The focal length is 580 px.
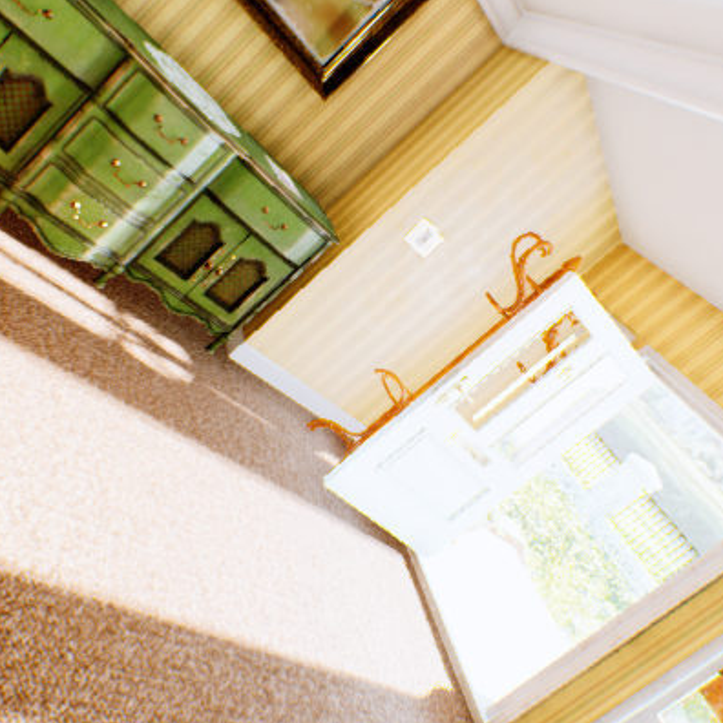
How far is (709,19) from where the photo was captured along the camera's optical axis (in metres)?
2.38

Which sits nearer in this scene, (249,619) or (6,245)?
(249,619)

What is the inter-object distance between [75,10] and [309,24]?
1.52 meters

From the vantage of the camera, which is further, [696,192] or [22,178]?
[696,192]

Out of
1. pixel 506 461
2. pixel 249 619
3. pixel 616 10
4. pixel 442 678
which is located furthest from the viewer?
pixel 506 461

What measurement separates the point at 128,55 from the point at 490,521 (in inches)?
170

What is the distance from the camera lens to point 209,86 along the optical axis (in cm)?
380

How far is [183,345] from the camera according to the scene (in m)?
3.88

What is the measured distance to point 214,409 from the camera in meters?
3.64

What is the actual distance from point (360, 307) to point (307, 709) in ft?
8.50

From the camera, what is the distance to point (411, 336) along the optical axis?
4680 millimetres

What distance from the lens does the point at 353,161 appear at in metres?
4.36

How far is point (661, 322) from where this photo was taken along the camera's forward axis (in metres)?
4.10

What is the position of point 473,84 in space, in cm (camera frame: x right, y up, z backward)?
(82, 203, -409)

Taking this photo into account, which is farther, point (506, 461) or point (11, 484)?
point (506, 461)

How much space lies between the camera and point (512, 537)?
6742 millimetres

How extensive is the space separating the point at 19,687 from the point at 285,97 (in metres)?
3.55

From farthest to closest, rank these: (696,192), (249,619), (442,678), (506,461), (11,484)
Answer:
(506,461), (442,678), (696,192), (249,619), (11,484)

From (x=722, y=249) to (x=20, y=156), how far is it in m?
4.02

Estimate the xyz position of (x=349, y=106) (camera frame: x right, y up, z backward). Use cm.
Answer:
(-8, 186, -410)

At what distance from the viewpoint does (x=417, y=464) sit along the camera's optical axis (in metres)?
4.01

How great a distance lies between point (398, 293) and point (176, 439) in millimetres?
1997

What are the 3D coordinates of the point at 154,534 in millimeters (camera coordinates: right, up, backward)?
(-866, -713, -2564)
